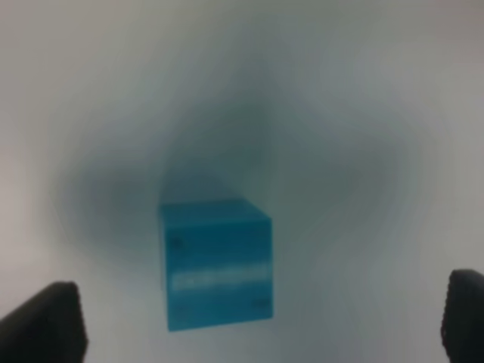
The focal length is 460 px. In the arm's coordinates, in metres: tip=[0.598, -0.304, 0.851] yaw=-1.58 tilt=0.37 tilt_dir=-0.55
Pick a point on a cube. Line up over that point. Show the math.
Cube: at (217, 246)
Spot straight below the gripper: (225, 261)
Error right in the picture ≈ -0.003 m
Error up in the picture ≈ 0.005 m
Picture right, in the arm's axes = (cos(yaw), sin(yaw)) = (cos(-1.58), sin(-1.58)) = (-0.009, -1.000)
Picture up, in the arm's axes = (-sin(yaw), cos(yaw)) = (1.000, -0.009)
Move = error right × picture right + error up × picture up = -0.003 × (-0.009, -1.000) + 0.005 × (1.000, -0.009) = (0.005, 0.003) m
Target = tip + move = (0.598, -0.304) + (0.005, 0.003) = (0.603, -0.301) m
Length of the move = √(0.005² + 0.003²) = 0.006 m
Lined up before the move (within 0.02 m)? 0.006 < 0.02, so yes
